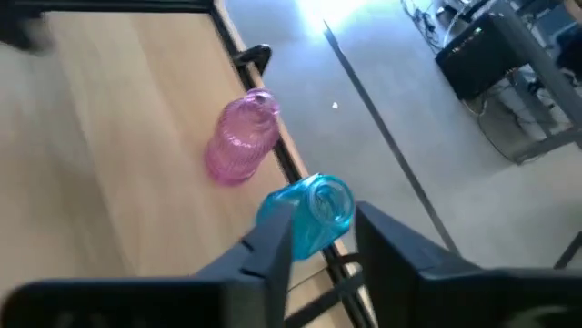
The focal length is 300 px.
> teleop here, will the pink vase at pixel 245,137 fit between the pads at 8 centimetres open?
Yes
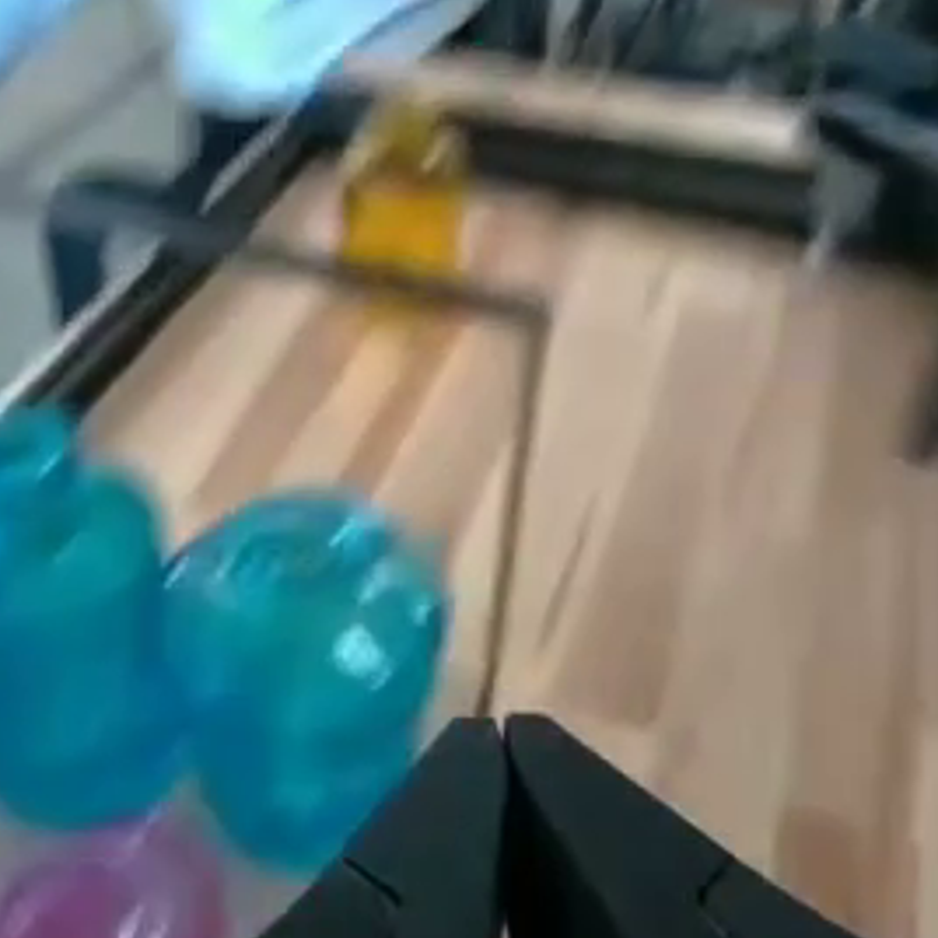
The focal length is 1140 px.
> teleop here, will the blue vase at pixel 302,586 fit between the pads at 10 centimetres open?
Yes
